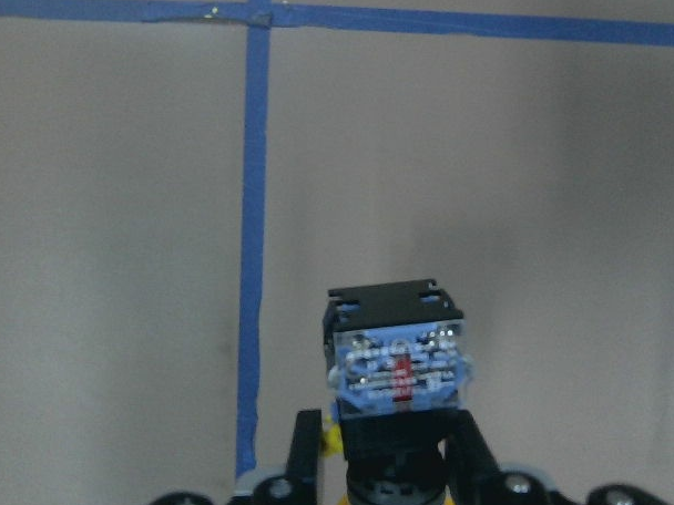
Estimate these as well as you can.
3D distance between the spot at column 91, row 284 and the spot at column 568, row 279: 8 inches.
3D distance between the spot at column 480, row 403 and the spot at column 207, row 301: 5 inches.
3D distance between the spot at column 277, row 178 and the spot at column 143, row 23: 3 inches.
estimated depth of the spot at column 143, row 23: 9 inches.
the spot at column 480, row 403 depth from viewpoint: 9 inches.
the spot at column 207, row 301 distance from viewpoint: 9 inches.
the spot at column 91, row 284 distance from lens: 9 inches.
